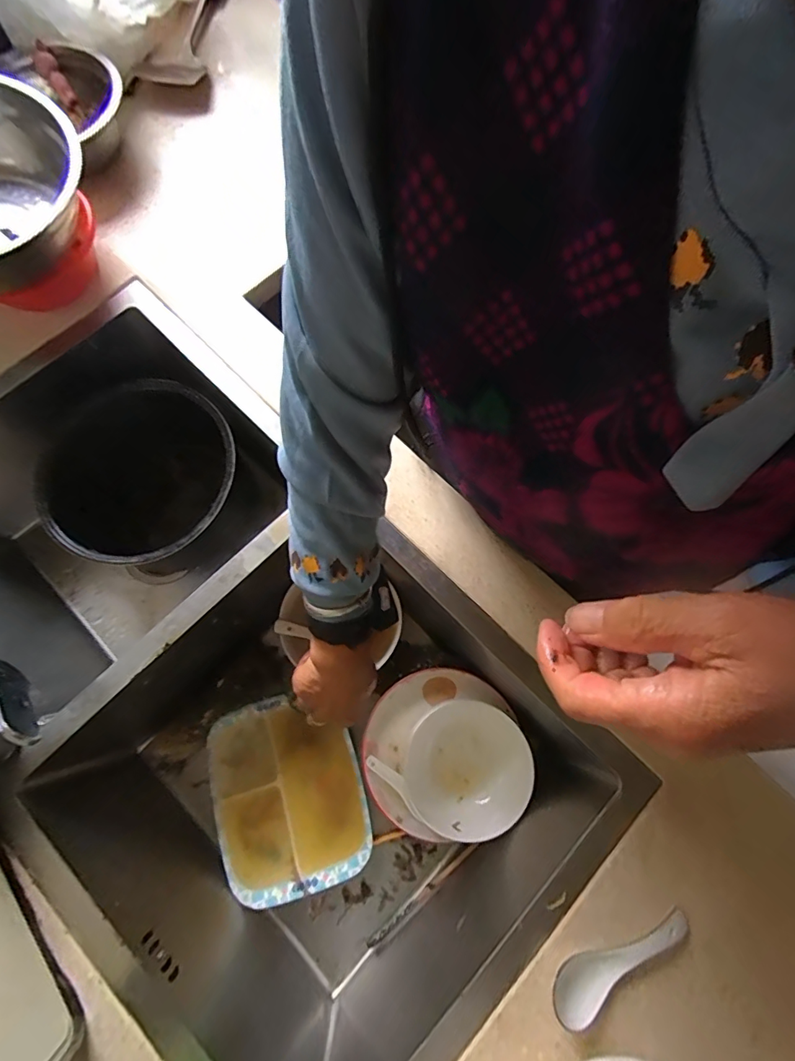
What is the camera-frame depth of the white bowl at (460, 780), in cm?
58.3
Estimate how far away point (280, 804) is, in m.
0.59
